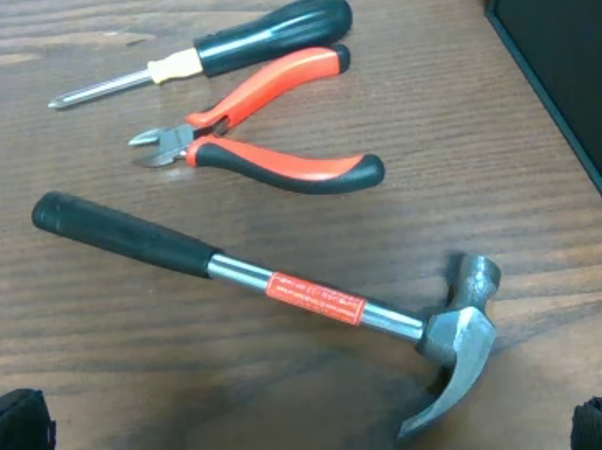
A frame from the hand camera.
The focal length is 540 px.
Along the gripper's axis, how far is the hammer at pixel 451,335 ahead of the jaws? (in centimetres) 7.0
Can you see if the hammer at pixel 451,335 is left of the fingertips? No.
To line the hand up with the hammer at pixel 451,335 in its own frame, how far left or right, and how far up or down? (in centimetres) right: 4.5, down: 3.3
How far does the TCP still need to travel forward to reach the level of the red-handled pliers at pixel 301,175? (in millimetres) 130
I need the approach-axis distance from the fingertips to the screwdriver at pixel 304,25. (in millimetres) 198
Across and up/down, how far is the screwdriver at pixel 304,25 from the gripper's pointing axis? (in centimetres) left: 0.5, up: 5.0
